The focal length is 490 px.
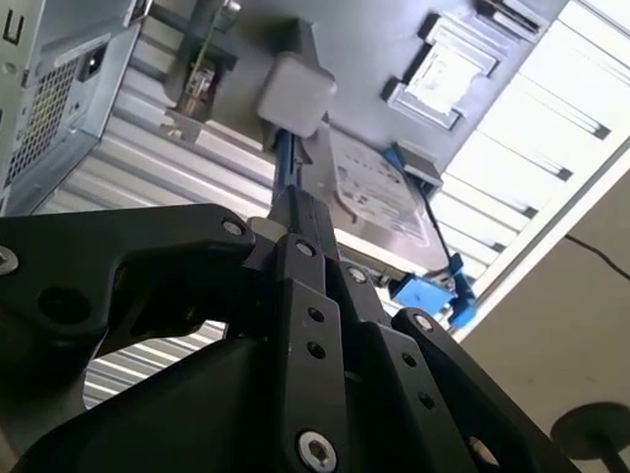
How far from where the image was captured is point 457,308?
0.843 feet

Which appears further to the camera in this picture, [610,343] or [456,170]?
[610,343]

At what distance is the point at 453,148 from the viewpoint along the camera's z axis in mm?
371

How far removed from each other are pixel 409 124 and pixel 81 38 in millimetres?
229

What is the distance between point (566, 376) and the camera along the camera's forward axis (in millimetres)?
1718

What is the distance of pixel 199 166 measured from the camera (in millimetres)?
377

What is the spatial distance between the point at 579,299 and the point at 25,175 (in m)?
1.600

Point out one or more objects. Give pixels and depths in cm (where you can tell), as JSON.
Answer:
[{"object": "ram", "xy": [285, 183]}, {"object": "holder", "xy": [441, 74], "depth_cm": 33.0}]

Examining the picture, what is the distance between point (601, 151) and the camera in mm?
389

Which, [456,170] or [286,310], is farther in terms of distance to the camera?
[456,170]

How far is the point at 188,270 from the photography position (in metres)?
0.098

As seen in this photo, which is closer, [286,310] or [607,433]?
[286,310]

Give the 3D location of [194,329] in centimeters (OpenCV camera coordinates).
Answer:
(-2.7, 2.1, 10.9)

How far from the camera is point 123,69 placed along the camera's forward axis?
0.326 meters

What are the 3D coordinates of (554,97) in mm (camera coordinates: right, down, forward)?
(175, -102, 363)

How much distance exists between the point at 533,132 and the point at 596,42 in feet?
0.231

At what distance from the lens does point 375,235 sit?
0.256 m

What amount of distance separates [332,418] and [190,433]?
0.020 m
